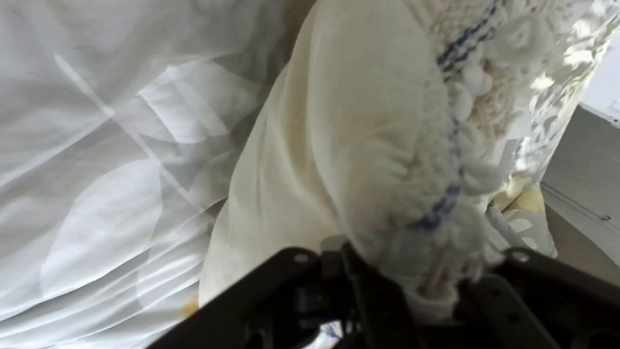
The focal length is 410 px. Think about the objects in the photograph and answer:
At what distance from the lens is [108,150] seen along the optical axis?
0.312 metres

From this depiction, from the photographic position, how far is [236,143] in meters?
0.410

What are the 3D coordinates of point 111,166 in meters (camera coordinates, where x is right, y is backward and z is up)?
(-0.155, -0.320, 0.006)

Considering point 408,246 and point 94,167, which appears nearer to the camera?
point 408,246

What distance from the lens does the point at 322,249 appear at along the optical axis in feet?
0.444

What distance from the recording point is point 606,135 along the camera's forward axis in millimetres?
1885

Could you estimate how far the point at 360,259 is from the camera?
11.0cm

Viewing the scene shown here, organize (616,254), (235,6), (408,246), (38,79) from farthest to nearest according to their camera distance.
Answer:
(616,254)
(235,6)
(38,79)
(408,246)

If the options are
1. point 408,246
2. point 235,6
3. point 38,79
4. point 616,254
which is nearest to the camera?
point 408,246

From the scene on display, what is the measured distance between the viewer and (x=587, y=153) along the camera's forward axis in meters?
1.977

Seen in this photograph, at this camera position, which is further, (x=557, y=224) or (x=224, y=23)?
(x=557, y=224)

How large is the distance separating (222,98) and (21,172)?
0.162 m

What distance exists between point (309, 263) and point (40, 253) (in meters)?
0.284

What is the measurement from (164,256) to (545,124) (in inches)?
49.73

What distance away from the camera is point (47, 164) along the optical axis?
28.2cm

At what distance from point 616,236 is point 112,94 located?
2377 millimetres

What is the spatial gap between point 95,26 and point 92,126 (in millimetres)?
68

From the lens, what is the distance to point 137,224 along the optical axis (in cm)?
36.8

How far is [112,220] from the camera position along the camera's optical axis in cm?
34.4

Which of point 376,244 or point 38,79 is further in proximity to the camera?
point 38,79

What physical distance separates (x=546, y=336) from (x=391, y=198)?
4.3cm

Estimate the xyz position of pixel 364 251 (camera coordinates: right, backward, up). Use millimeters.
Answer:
(14, -103, -20)

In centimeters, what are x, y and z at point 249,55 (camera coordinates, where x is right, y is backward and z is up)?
(-5.2, -35.3, 10.2)
